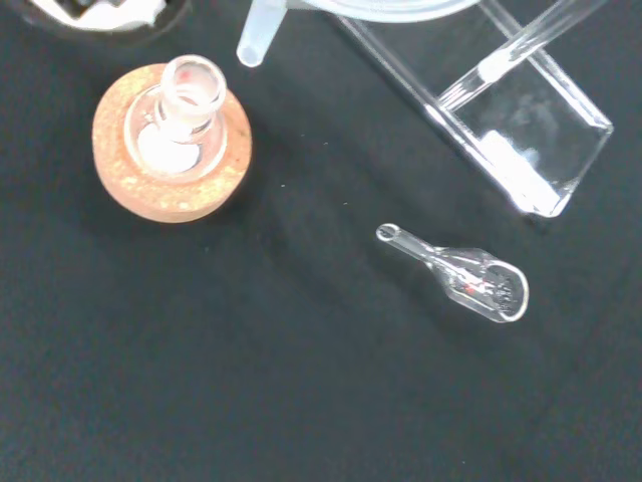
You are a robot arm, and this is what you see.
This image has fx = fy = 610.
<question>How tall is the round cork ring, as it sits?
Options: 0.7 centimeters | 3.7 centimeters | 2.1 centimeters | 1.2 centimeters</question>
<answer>3.7 centimeters</answer>
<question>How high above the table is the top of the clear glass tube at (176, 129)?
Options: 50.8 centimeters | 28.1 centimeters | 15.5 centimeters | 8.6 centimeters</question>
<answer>8.6 centimeters</answer>
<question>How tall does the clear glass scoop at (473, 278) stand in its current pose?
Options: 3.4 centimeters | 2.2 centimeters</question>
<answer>2.2 centimeters</answer>
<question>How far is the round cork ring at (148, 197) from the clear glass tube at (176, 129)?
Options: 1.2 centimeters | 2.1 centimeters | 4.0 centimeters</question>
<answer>4.0 centimeters</answer>
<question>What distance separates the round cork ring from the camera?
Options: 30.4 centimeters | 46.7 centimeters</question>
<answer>30.4 centimeters</answer>
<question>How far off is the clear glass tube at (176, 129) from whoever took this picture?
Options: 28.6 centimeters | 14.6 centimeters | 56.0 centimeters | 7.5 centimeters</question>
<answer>28.6 centimeters</answer>
